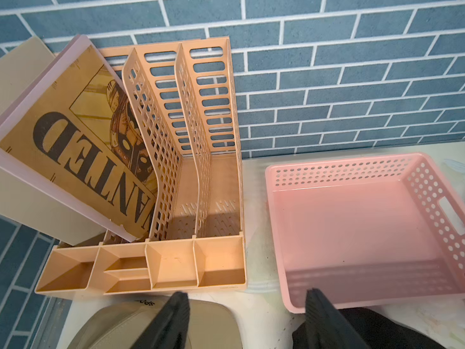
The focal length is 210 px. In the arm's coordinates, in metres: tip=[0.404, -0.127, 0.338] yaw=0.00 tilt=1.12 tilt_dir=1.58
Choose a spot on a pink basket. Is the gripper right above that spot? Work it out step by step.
Pink basket: pixel (379, 237)
Spot straight below the gripper: (252, 333)
Offset right in the picture ≈ 0.261 m
Offset up in the picture ≈ 0.149 m
Picture right, in the arm's axes = (cos(yaw), sin(yaw)) = (cos(0.00), sin(0.00)) = (1.000, 0.000)
Picture up, in the arm's axes = (-sin(yaw), cos(yaw)) = (0.000, 1.000)
Move = offset right × picture right + offset up × picture up = 0.261 × (1.000, 0.000) + 0.149 × (0.000, 1.000) = (0.261, 0.149) m
Goal = tip + move = (0.404, -0.127) + (0.261, 0.149) = (0.665, 0.022) m
Length of the move = √(0.261² + 0.149²) = 0.301 m
Lined up (within 0.02 m)? 0.301 ≥ 0.02, so no
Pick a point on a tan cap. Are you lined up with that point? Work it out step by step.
Tan cap: pixel (115, 327)
Spot straight below the gripper: (252, 333)
Offset right in the picture ≈ -0.182 m
Offset up in the picture ≈ 0.003 m
Picture right, in the arm's axes = (cos(yaw), sin(yaw)) = (cos(0.00), sin(0.00)) = (1.000, 0.000)
Picture up, in the arm's axes = (-sin(yaw), cos(yaw)) = (0.000, 1.000)
Move = offset right × picture right + offset up × picture up = -0.182 × (1.000, 0.000) + 0.003 × (0.000, 1.000) = (-0.182, 0.003) m
Goal = tip + move = (0.404, -0.127) + (-0.182, 0.003) = (0.222, -0.124) m
Length of the move = √((-0.182)² + 0.003²) = 0.182 m
Lined up (within 0.02 m)? 0.182 ≥ 0.02, so no
